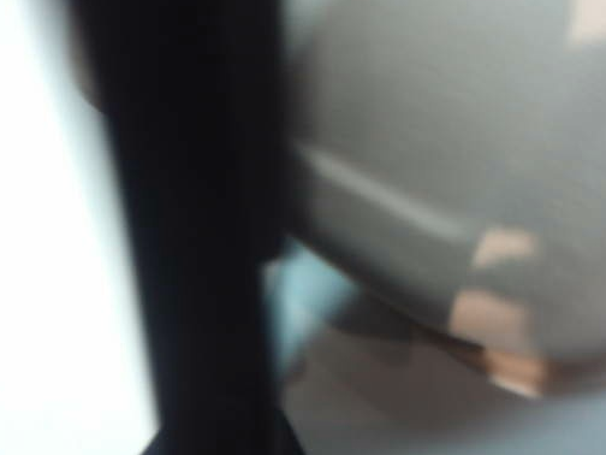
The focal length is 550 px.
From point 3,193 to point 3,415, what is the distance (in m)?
0.109

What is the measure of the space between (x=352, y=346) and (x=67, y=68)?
18.1 cm

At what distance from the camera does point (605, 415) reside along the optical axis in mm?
118

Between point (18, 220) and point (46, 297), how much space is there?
0.044 meters

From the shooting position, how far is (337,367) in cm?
15.4

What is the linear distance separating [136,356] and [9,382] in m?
0.099

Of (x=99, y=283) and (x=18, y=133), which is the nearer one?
(x=99, y=283)

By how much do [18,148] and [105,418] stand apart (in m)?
0.138

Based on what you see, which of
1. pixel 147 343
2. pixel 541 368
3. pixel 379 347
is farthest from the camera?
pixel 147 343

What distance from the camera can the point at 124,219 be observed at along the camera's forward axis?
214mm

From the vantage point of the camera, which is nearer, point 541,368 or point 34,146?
point 541,368

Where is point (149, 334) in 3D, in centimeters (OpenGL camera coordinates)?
(-5.7, -3.9, -20.1)

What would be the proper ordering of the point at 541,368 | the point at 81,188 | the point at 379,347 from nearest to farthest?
the point at 541,368 < the point at 379,347 < the point at 81,188

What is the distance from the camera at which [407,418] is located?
14.5cm

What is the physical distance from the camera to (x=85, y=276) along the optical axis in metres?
0.229

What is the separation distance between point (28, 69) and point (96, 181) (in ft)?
0.271

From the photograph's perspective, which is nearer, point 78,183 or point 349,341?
point 349,341

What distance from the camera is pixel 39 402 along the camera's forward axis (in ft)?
0.809

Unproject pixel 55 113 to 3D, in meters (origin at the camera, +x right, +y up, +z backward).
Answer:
(-0.112, 0.052, -0.245)

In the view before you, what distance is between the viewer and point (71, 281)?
9.26 inches

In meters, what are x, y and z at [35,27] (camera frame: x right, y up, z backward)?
(-0.129, 0.097, -0.258)

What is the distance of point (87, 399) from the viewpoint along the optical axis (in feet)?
0.742

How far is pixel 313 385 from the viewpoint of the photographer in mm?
159
